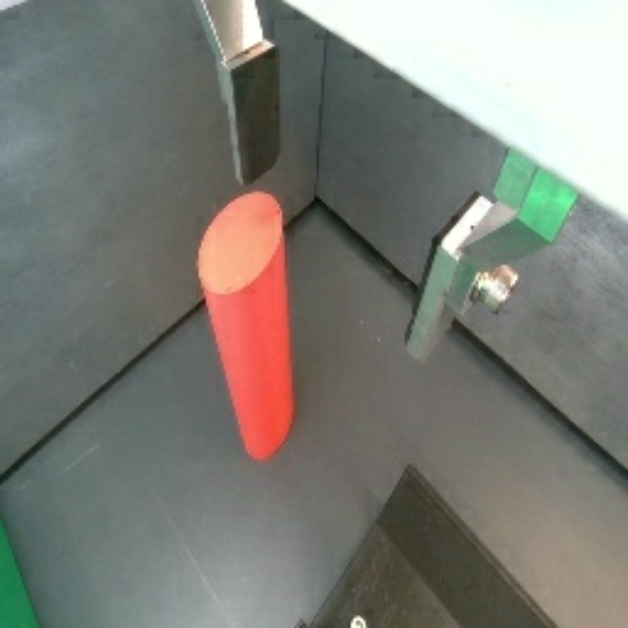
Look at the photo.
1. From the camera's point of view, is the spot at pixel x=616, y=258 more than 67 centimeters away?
Nope.
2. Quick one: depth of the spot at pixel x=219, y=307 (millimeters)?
177 millimeters.
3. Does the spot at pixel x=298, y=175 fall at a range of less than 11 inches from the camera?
Nope.
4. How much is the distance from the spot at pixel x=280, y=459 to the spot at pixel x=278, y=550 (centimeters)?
4.8 centimeters.
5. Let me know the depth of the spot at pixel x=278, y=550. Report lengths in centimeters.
26.2 centimeters.
